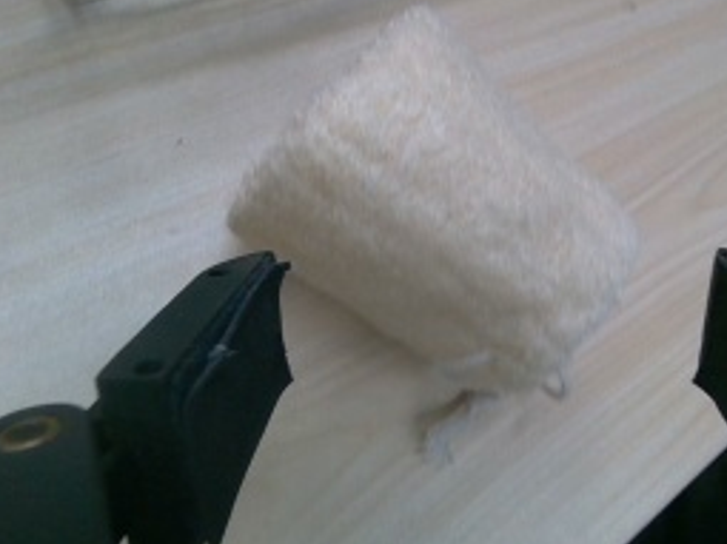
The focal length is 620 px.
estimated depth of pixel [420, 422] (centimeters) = 16.7
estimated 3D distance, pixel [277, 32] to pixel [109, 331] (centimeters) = 9.5
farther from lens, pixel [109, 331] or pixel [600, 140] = pixel [600, 140]
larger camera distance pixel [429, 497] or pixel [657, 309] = pixel [657, 309]
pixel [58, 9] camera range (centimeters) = 16.5
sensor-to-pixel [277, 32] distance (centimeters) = 18.0
